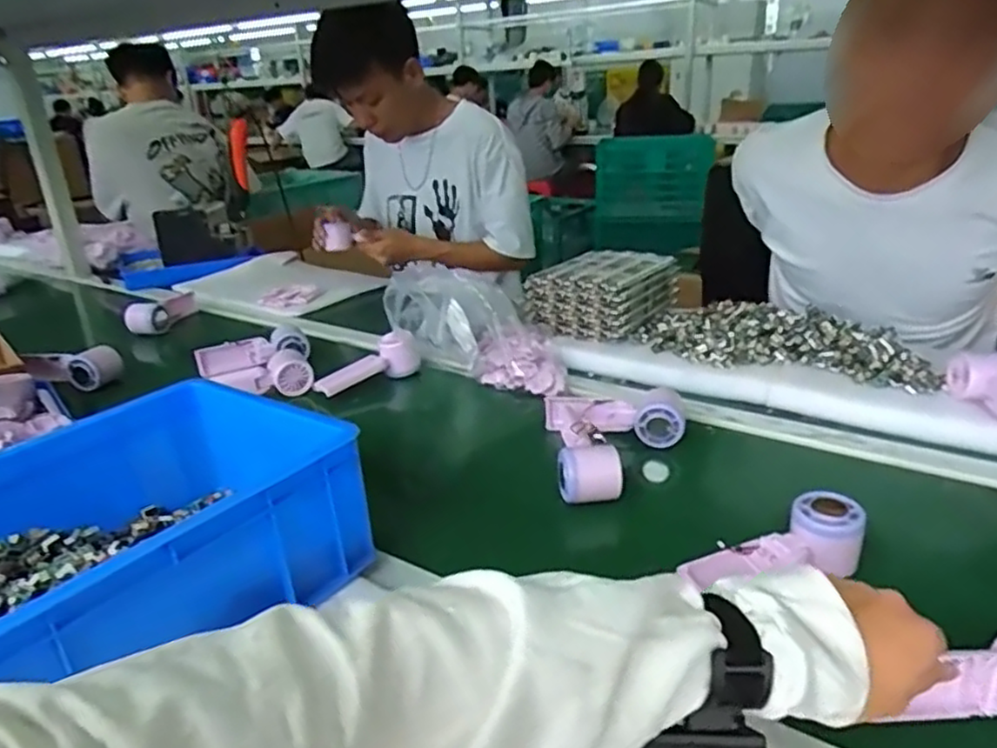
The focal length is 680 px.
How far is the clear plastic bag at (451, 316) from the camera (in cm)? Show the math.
Opposite edges: (393, 274), (479, 351)
Physical size ≈ 17.4 cm
Size in pixels = √((479 - 393)² + (351 - 274)²) = 115 px
Depth = focal length · physical size / size in pixels = 680 · 17.4 / 115 = 102.9 cm
